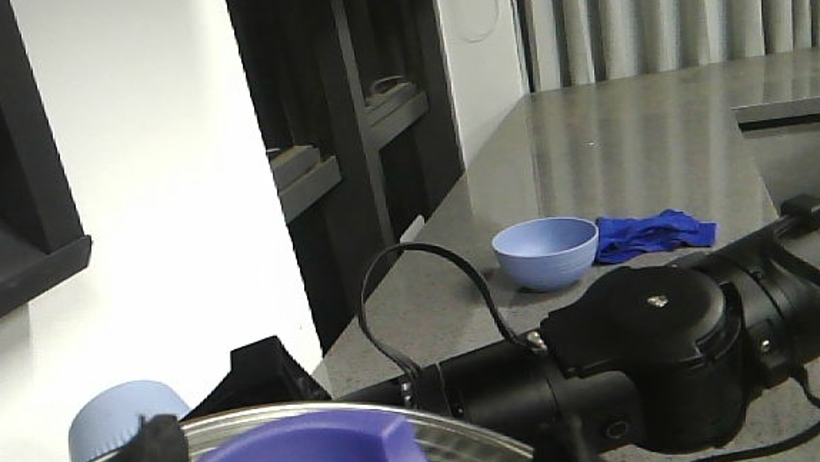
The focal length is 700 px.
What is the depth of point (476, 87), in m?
2.451
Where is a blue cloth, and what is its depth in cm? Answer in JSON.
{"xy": [625, 238], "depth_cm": 103.9}
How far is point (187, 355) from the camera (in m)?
0.684
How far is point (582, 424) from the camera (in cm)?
27.5
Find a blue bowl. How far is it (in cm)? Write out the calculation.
Location: (539, 256)
Edge pixels: (502, 265), (597, 241)
Size in the image = √((597 − 502)² + (265 − 241)²) = 98 px
Actual size ≈ 12.8 cm
Distance from the camera = focal length × actual size ÷ size in the image = 700 × 12.8 ÷ 98 = 91.4 cm
